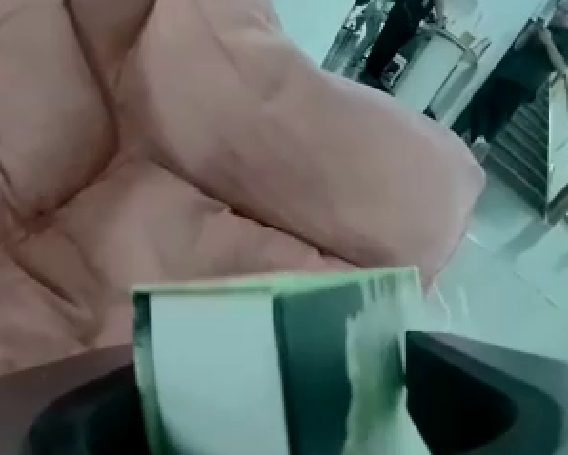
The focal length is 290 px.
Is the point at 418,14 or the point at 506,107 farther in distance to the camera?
the point at 418,14

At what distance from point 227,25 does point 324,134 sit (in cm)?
13.6

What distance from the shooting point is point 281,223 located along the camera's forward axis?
11.11 inches

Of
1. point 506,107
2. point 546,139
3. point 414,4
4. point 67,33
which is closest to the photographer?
point 67,33

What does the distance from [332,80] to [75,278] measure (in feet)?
0.922

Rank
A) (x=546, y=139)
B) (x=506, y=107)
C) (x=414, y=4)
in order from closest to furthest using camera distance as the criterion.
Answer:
(x=506, y=107), (x=414, y=4), (x=546, y=139)

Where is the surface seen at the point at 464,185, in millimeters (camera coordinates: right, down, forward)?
(183, -40, 258)

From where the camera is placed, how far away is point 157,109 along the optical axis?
244 millimetres

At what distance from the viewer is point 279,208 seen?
271 mm

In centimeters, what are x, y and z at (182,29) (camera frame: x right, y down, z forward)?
(-9.7, -17.9, 22.3)

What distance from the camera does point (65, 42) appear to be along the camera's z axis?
0.204m

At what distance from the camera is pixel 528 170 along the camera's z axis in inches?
95.37

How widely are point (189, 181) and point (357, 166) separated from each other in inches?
6.43

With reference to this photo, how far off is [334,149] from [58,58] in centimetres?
26.8

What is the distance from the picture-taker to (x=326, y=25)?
0.735 meters

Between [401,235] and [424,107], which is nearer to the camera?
[401,235]

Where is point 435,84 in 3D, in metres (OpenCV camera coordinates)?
(1.245, -1.169, 2.003)

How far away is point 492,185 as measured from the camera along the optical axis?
2172 millimetres

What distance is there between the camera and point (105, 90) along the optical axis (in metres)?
0.248

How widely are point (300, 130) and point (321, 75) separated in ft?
0.185

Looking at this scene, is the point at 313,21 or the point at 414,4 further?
the point at 414,4

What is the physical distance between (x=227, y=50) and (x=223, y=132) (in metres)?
0.074

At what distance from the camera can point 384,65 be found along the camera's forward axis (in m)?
2.584
